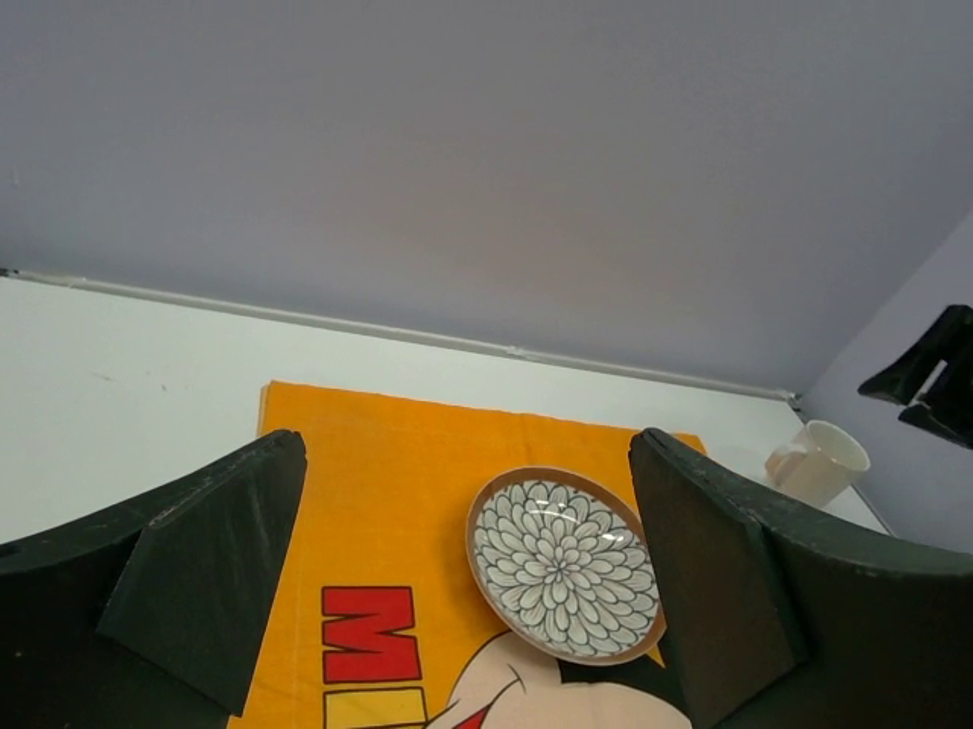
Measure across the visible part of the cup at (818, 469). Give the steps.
Actual span ≈ 8.2 cm
Edge pixels: (792, 440), (840, 493)
Span in pixels = √((840 − 792)² + (493 − 440)²) = 72 px
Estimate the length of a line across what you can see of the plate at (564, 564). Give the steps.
Actual span ≈ 19.5 cm
Edge pixels: (533, 468), (589, 663)
Span in pixels = √((589 − 533)² + (663 − 468)²) = 203 px
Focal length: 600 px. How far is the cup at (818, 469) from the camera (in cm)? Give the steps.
Depth = focal length × actual span / span in pixels = 600 × 8.2 / 72 = 68.3 cm
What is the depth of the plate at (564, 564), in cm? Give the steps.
Depth = focal length × actual span / span in pixels = 600 × 19.5 / 203 = 57.6 cm
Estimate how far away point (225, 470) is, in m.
0.11
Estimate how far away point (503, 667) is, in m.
0.48
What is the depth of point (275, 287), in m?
0.72
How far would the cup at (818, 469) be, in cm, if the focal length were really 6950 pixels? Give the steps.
Depth = focal length × actual span / span in pixels = 6950 × 8.2 / 72 = 791.5 cm
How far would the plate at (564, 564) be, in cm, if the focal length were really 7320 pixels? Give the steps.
Depth = focal length × actual span / span in pixels = 7320 × 19.5 / 203 = 703.2 cm
